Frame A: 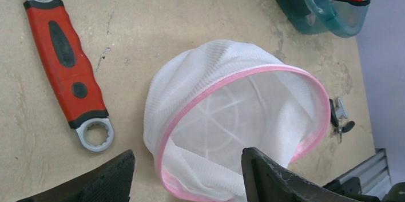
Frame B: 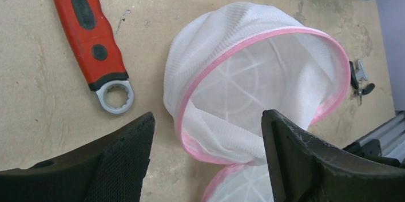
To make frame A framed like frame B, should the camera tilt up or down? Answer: down
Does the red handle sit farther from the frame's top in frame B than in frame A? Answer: no
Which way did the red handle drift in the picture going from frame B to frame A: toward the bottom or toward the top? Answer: toward the bottom
